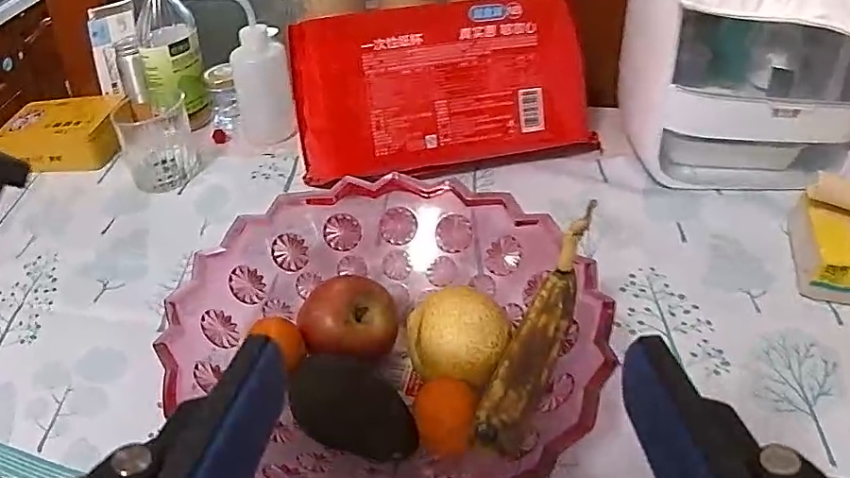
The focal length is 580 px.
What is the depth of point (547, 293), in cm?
32.6
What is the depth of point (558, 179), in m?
0.565
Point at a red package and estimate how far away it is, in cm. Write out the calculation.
Location: (428, 87)
Endpoints: (296, 105), (582, 65)
Span in pixels = √((582 - 296)² + (105 - 65)²) = 289 px
Physical span ≈ 27.8 cm
Distance from the camera = focal length × physical span / span in pixels = 580 × 27.8 / 289 = 55.8 cm
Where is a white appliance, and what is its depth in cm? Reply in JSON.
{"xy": [722, 99], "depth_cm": 46.5}
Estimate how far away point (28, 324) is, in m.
0.391
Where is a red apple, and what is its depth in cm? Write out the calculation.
Location: (348, 316)
Endpoints: (299, 309), (398, 323)
Span in pixels = √((398 - 299)² + (323 - 309)²) = 100 px
Physical span ≈ 6.3 cm
Distance from the camera = focal length × physical span / span in pixels = 580 × 6.3 / 100 = 36.5 cm
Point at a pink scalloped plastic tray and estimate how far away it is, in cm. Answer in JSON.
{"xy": [412, 236], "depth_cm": 43.8}
